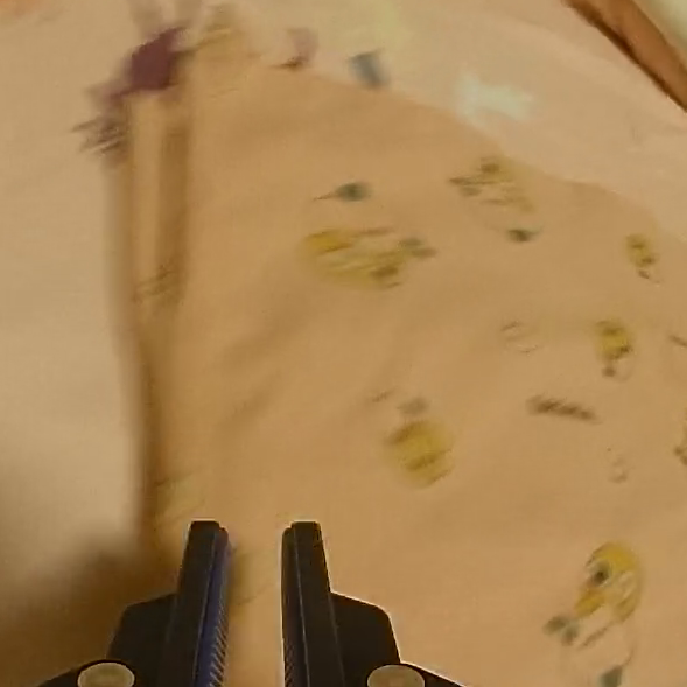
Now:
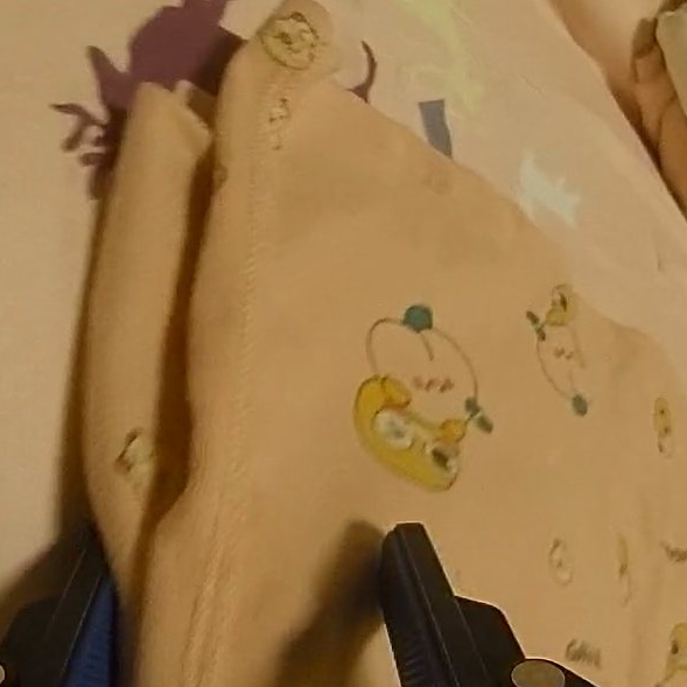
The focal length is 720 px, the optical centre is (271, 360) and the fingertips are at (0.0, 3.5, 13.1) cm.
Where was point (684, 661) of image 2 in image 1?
out of view
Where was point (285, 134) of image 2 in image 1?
[224, 101]
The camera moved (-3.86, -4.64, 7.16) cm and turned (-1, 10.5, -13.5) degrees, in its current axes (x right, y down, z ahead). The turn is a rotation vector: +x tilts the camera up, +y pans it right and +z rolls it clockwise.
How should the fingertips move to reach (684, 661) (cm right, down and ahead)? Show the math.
Match in image 1: out of view, so can't triangulate
Estimated depth ≈ 21.5 cm
Right of the camera ≈ 15.1 cm
Down from the camera ≈ 11.0 cm
From the fingertips = (right, down, depth) - fingertips = (15.1, 11.0, 21.5) - (0.0, 3.5, 13.1) = (15.1, 7.5, 8.4) cm
Between the fingers? no
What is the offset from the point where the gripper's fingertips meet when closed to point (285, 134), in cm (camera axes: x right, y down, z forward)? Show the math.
Match in image 1: (224, 101)
Lens distortion: small
Without the rotation = (224, 101) rotated by (1, -10.5, 13.5) degrees = (155, 61)
Shift in x = 155 - 285 = -130 px
Pixels from centre = 155 - 271 = -116 px
Depth = (focal length × move right - pixels from centre × move ahead) / shift = (720 × (-3.86) - (-116) × 7.16) / (-130) = (-2779.2 - (-830.56)) / (-130) = -1948.64 / (-130) = 15.0 cm
Right of the camera ≈ 0.3 cm
Down from the camera ≈ -4.9 cm
From the fingertips = (right, down, depth) - fingertips = (0.3, -4.9, 15.0) - (0.0, 3.5, 13.1) = (0.3, -8.4, 1.9) cm
Between the fingers? no
